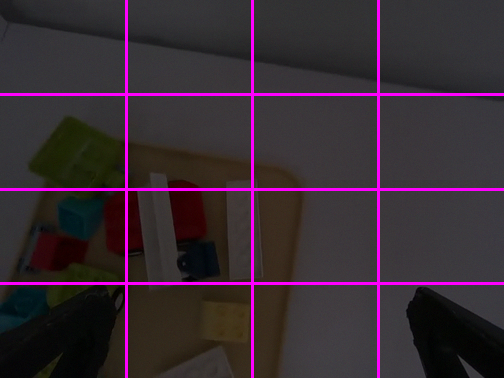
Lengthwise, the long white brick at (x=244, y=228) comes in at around 10 centimetres.
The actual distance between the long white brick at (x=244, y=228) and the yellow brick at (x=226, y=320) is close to 9 centimetres.
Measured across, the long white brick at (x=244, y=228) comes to 3 centimetres.
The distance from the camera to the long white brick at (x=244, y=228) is 30 centimetres.
